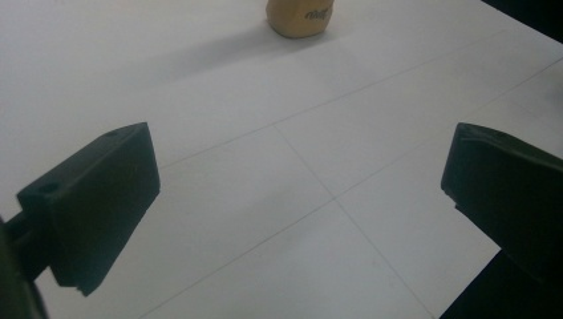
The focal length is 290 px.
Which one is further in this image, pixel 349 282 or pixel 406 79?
pixel 406 79

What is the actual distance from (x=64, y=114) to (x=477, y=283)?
36.0 centimetres

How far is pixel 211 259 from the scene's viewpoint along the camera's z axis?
0.19m

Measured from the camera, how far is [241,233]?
0.21 m

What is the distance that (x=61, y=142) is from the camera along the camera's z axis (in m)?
0.23

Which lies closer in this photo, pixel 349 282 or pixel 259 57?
pixel 349 282

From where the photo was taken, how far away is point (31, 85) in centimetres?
25.7

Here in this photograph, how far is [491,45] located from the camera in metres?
0.45

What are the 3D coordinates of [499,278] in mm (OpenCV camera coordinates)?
(170, 92, 222)

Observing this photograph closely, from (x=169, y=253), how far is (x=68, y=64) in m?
0.22

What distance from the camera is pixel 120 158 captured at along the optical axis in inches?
2.76

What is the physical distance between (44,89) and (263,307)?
0.872 ft

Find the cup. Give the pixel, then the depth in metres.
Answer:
(302, 17), 0.346 metres

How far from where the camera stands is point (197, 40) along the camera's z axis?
0.34 metres

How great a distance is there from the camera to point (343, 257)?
0.21 meters

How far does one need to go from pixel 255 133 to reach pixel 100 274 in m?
0.21

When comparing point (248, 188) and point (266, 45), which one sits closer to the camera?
point (248, 188)

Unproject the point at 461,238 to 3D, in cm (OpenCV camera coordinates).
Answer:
(14.9, 6.5, 23.8)
